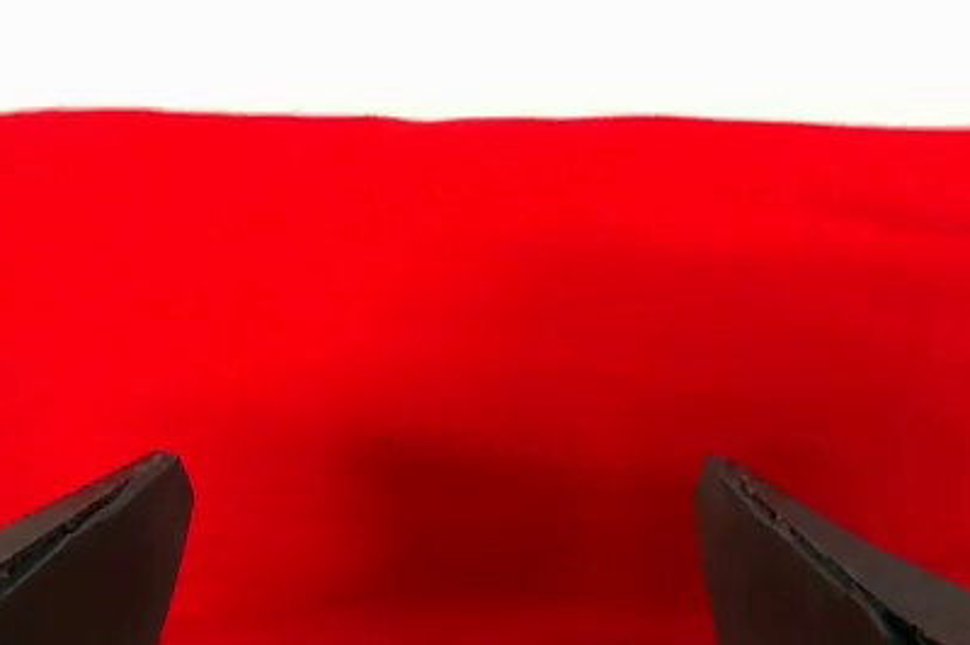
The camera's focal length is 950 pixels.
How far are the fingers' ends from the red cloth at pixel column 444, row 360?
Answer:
around 6.8 centimeters
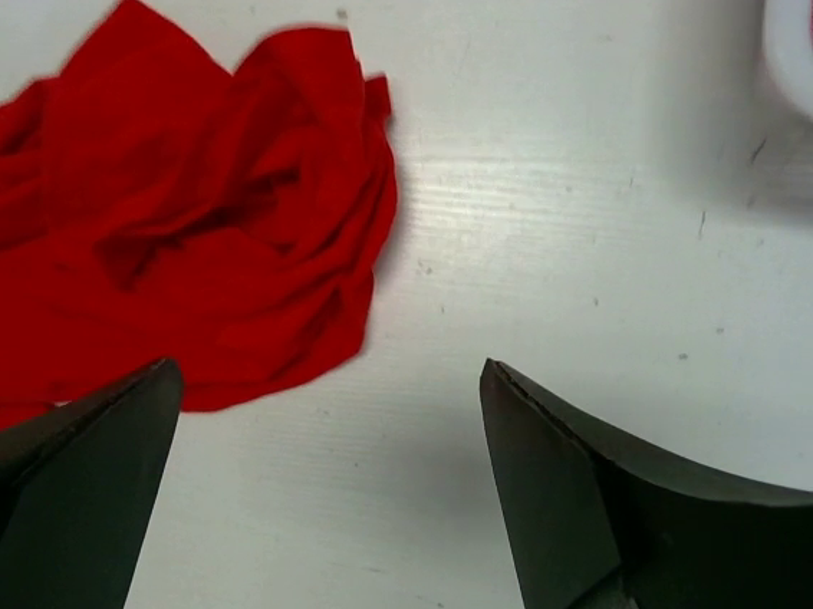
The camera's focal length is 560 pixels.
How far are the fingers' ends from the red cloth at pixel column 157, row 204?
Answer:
around 18.4 centimeters
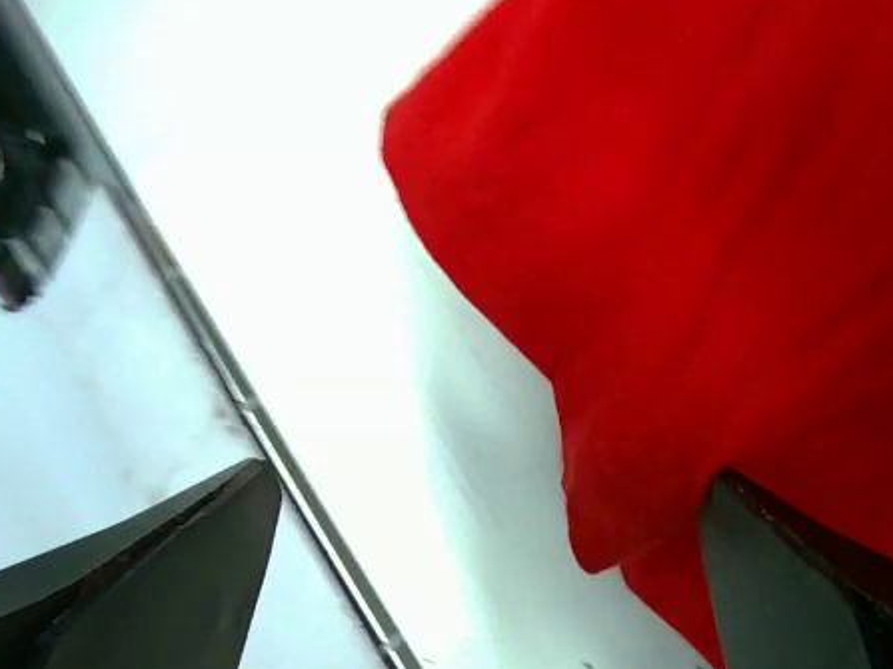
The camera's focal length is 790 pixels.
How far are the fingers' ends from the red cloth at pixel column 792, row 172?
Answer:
around 7.7 centimeters
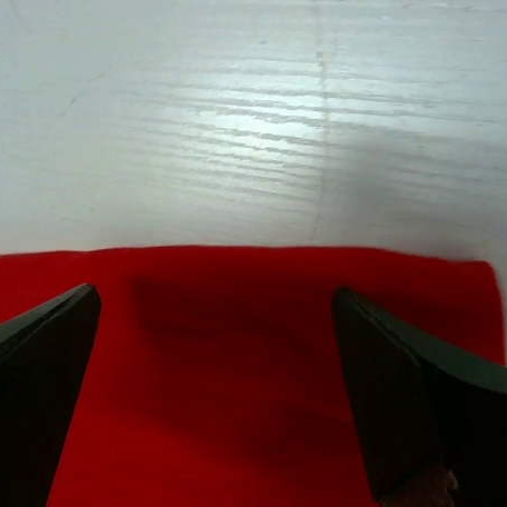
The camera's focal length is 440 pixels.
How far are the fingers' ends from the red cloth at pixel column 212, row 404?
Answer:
around 5.1 centimeters
